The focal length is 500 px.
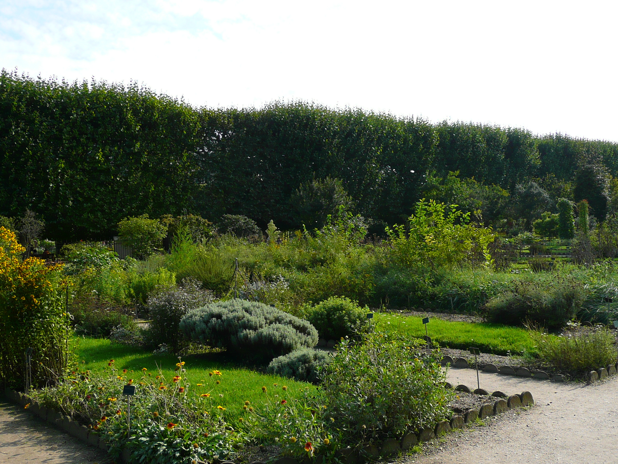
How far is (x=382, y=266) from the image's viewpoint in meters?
11.6

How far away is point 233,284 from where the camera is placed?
32.7ft

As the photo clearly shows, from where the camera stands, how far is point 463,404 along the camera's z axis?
15.4ft

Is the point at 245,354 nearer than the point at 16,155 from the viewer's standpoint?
Yes

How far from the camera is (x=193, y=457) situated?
11.0 ft

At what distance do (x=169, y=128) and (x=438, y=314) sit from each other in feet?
46.1

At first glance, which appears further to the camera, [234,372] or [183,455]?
[234,372]

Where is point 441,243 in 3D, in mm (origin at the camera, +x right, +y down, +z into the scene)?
(2937, 260, 11266)

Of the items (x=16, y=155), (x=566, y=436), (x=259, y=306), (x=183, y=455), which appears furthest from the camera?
(x=16, y=155)

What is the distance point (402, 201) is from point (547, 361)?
18.8m

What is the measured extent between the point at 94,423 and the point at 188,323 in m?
2.37

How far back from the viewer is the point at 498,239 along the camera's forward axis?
1441cm

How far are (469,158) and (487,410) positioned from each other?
78.2 feet

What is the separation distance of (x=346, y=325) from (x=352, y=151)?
1648 centimetres

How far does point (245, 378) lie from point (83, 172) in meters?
14.7

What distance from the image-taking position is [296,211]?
20466mm

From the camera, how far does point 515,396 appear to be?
4.79 meters

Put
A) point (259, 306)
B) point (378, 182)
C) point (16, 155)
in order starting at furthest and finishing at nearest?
point (378, 182), point (16, 155), point (259, 306)

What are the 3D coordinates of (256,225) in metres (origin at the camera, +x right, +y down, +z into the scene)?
(-2.03, -0.24, 18.91)

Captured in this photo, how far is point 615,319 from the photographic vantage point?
23.7 feet

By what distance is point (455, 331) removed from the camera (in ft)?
25.6

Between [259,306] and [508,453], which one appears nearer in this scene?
[508,453]

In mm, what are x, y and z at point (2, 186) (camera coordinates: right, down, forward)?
(-10061, -1490, 15775)
